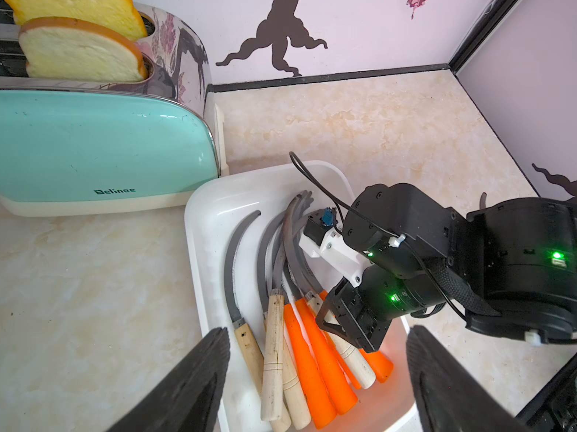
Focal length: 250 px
Input: From the wrist cam's point of view, where is the toaster at pixel x=73, y=148 relative to the gripper's aim, horizontally and vertically in centimetres? Round it.
Output: Left 24 cm, then up 2 cm
